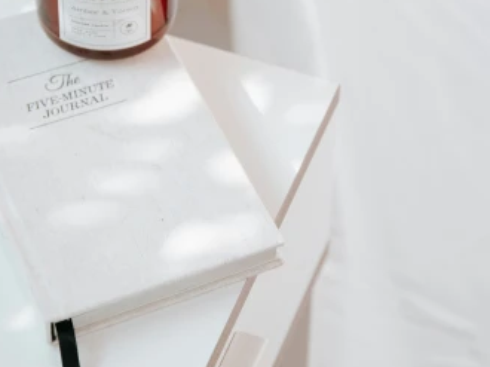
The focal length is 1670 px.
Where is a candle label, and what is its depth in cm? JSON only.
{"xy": [104, 6], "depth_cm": 88.7}
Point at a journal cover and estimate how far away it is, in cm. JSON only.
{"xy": [100, 171], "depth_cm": 87.6}
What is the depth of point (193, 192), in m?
0.87
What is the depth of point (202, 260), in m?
0.84
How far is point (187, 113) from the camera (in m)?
0.91
